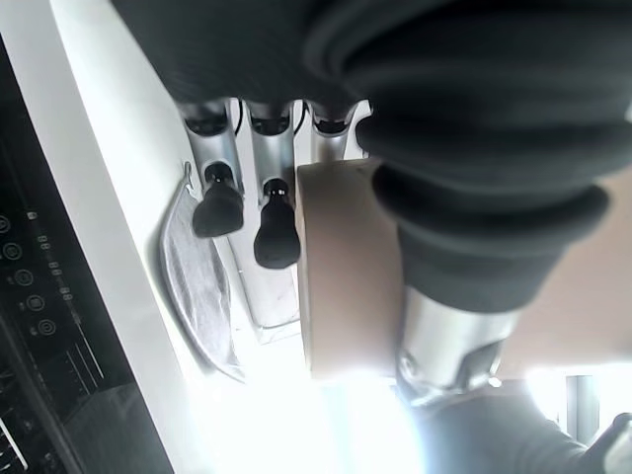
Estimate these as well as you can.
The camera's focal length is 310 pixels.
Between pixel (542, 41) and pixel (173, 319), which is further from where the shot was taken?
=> pixel (173, 319)
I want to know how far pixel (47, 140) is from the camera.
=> approximately 20.6 cm
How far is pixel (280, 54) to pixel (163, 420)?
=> approximately 29.2 cm
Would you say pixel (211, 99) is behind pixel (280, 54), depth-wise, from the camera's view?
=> yes
